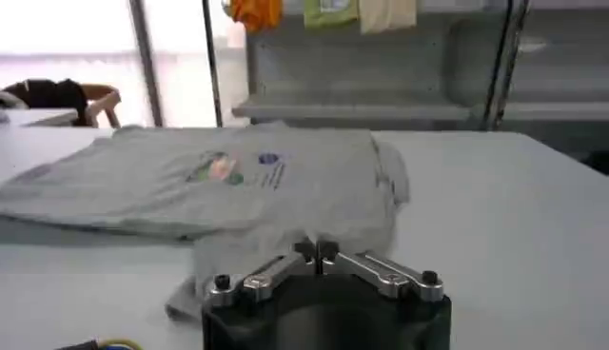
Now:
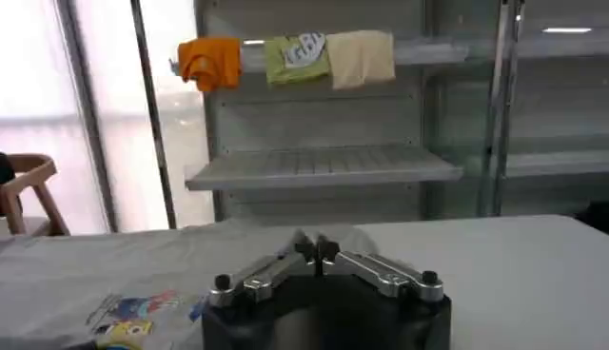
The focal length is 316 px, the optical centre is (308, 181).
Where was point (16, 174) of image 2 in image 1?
[89, 101]
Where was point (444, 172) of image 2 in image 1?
[455, 113]
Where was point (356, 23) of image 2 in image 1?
out of view
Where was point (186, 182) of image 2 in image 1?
[233, 110]
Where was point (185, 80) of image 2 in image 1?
[235, 21]
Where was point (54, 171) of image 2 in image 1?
[119, 100]
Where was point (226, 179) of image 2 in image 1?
[264, 108]
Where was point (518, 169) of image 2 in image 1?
[518, 114]
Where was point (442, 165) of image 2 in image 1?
[453, 106]
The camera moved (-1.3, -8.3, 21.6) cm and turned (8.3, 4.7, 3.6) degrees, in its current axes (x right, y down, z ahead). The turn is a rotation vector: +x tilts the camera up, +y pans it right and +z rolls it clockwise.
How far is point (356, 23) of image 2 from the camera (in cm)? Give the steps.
Match in image 1: out of view, so can't triangulate
Depth by eye ~ 126.5 cm
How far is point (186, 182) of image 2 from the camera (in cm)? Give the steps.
Match in image 1: (233, 110)
Lens distortion: small
Corrected for the turn = (233, 110) rotated by (-8.3, -4.7, -3.6) degrees = (204, 161)
Shift in y = 161 - 182 = -21 px
Pixels from centre = 161 - 181 = -20 px
Depth = (focal length * move down - pixels from centre * move ahead) / shift = (316 * (-8.3) - (-20) * 21.6) / (-21) = (-2622.8 - (-432)) / (-21) = -2190.8 / (-21) = 104.3 cm
